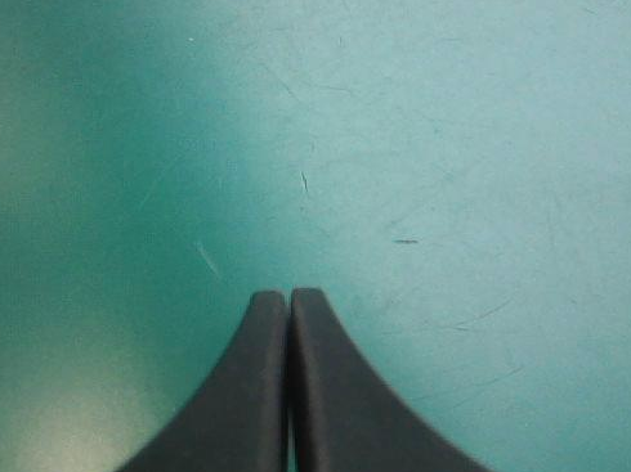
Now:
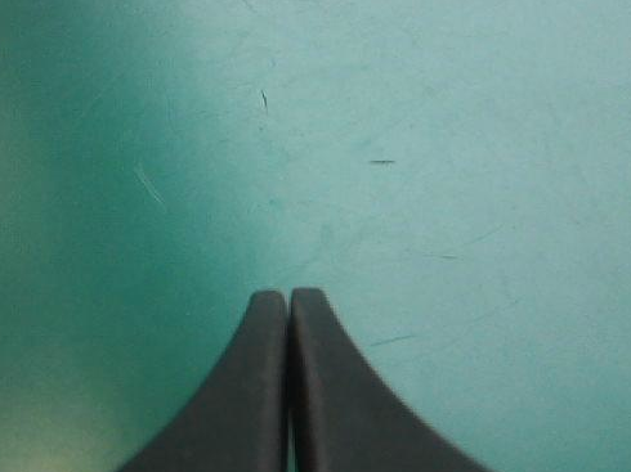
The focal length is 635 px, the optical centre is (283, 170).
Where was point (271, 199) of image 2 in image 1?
[309, 272]
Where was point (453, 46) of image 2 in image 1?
[471, 136]
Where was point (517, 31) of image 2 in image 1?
[528, 123]
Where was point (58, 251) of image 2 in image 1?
[131, 313]
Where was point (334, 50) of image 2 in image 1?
[365, 137]
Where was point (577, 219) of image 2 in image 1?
[574, 298]
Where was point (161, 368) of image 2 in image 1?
hidden
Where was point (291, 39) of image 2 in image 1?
[328, 125]
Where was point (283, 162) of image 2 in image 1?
[321, 239]
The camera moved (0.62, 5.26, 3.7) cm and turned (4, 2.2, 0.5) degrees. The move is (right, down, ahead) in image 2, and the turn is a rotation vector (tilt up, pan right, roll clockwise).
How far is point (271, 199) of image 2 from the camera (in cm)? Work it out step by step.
Same point in image 1: (309, 272)
Lens distortion: small
With the camera's turn undone = (309, 272) rotated by (-4, -2.2, -0.5) degrees = (286, 318)
Shift in y = 318 - 199 = 119 px
Pixels from centre = 318 - 170 = 148 px
Depth = (focal length · move down - pixels from centre · move ahead) / shift = (635 · 5.26 - 148 · 3.7) / 119 = (3340.1 - 547.6) / 119 = 2792.5 / 119 = 23.5 cm
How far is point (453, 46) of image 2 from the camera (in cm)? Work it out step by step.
Same point in image 1: (471, 136)
Lens distortion: small
With the camera's turn undone = (471, 136) rotated by (-4, -2.2, -0.5) degrees = (444, 179)
Shift in y = 179 - 46 = 133 px
Pixels from centre = 179 - 170 = 9 px
Depth = (focal length · move down - pixels from centre · move ahead) / shift = (635 · 5.26 - 9 · 3.7) / 133 = (3340.1 - 33.3) / 133 = 3306.8 / 133 = 24.9 cm
